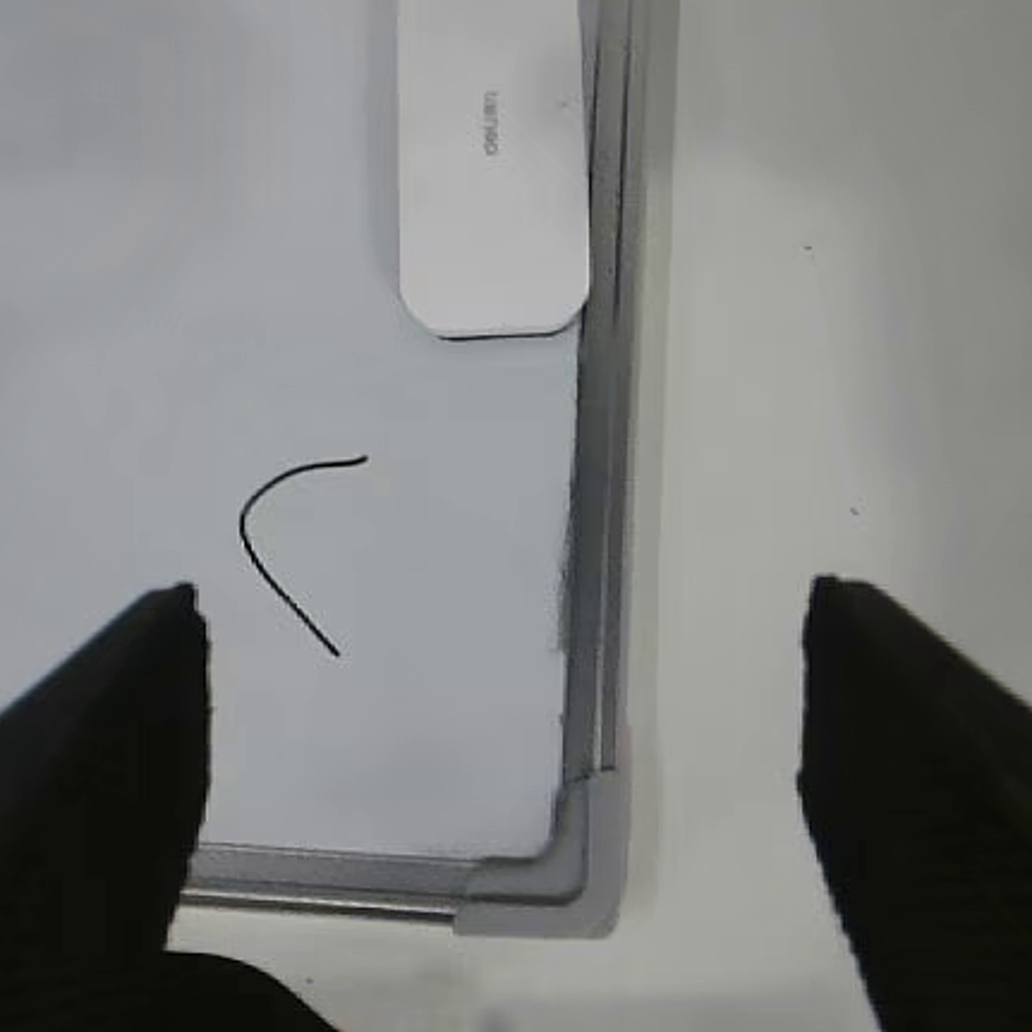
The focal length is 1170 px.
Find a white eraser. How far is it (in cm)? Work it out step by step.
Location: (492, 51)
Edges: (400, 152), (584, 148)
Size in pixels = √((584 - 400)² + (152 - 148)²) = 184 px
Actual size ≈ 6.0 cm
Depth = focal length × actual size / size in pixels = 1170 × 6.0 / 184 = 38.2 cm
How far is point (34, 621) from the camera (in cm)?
38.0
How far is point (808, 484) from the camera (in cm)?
39.0
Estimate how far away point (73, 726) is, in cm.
8.9
